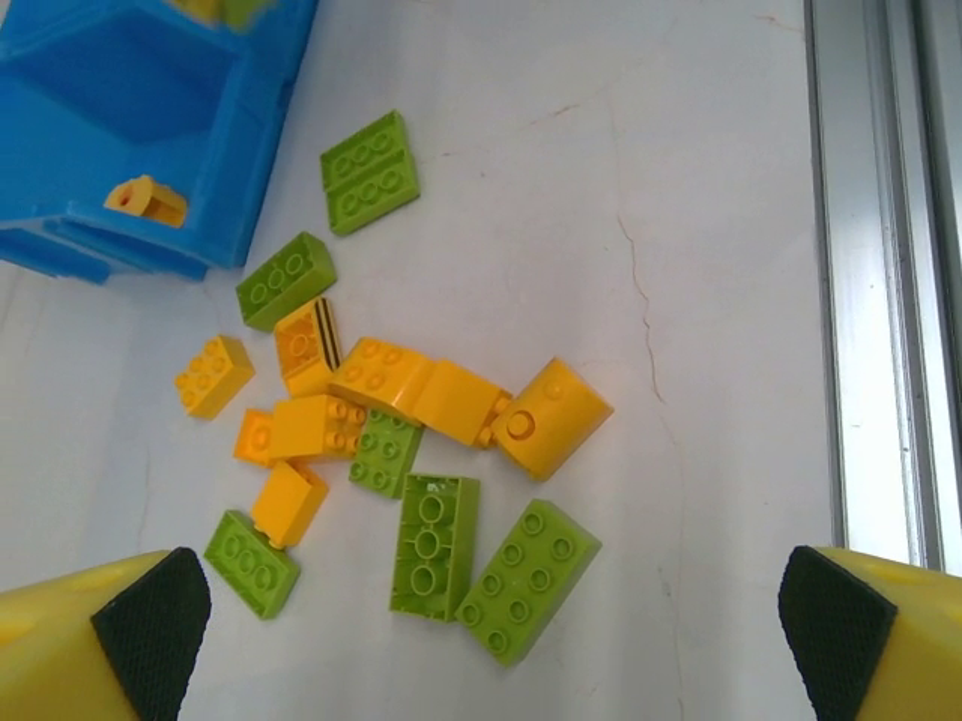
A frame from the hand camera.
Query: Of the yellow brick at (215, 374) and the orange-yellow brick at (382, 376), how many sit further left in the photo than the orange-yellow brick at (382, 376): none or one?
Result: One
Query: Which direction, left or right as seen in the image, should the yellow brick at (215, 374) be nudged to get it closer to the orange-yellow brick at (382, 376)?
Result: Right
